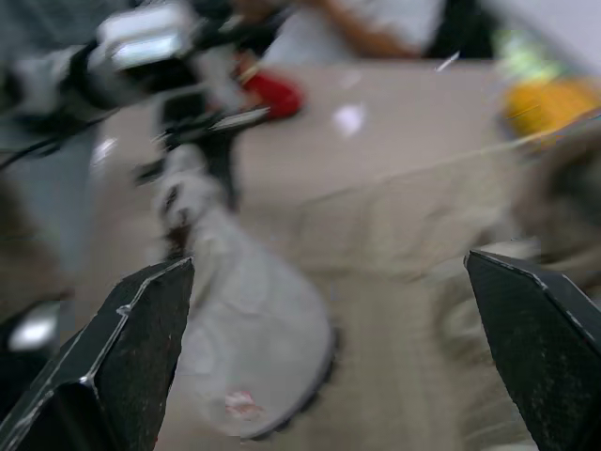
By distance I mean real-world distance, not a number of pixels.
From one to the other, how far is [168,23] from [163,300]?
0.206m

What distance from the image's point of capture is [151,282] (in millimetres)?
76

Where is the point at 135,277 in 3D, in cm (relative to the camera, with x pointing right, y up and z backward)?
(-3.5, -1.1, -7.8)

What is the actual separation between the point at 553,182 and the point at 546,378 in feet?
0.621

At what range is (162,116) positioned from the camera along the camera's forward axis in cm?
25.9

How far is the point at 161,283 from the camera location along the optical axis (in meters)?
0.081

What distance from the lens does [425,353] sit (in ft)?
1.204

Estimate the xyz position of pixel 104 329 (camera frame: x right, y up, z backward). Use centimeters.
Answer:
(-3.4, -1.8, -6.4)

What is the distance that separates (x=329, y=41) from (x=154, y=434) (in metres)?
0.947

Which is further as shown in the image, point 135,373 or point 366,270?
point 366,270

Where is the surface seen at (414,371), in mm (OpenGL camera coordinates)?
(112, -140, -356)

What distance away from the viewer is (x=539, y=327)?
2.77 inches

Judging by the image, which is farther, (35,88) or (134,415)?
(35,88)

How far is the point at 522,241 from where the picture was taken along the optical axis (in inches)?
8.85

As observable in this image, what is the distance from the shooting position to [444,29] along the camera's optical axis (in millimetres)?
799

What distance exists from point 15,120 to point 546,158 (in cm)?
43.4

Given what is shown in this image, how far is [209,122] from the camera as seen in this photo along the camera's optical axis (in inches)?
10.11

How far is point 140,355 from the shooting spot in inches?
2.73

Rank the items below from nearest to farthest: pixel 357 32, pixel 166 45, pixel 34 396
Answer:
pixel 34 396 → pixel 166 45 → pixel 357 32

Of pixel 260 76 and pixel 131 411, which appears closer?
pixel 131 411

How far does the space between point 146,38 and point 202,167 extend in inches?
3.34

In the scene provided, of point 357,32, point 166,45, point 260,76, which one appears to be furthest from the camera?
point 357,32
